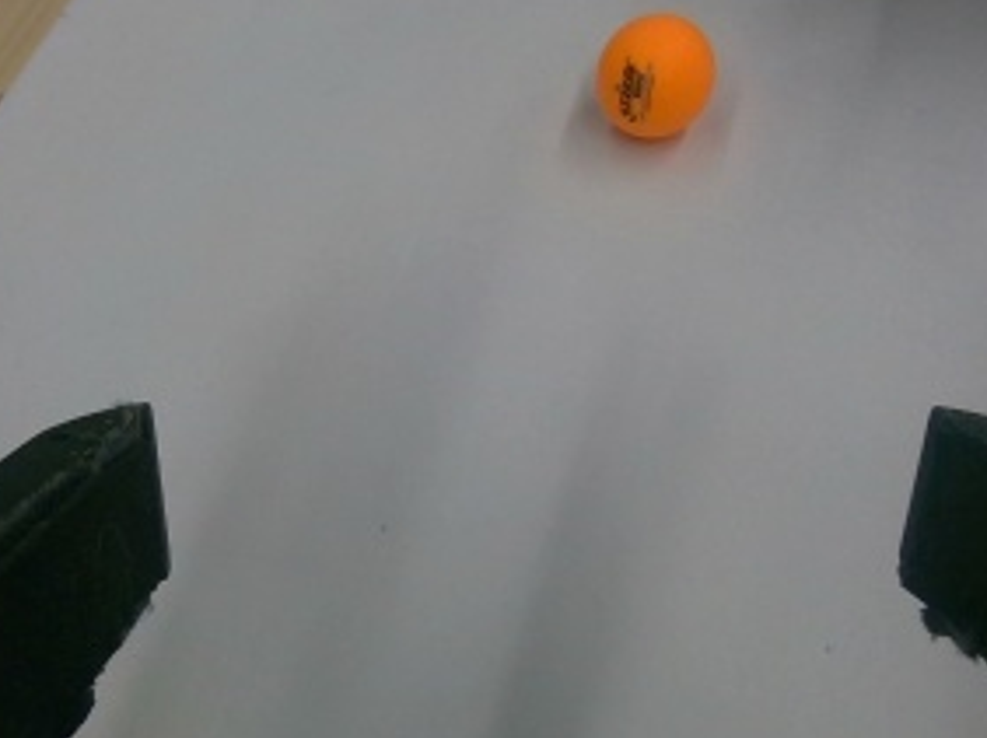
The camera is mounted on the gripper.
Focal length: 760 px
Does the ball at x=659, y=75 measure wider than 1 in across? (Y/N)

Y

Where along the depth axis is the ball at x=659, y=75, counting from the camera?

About 244 mm from the camera.

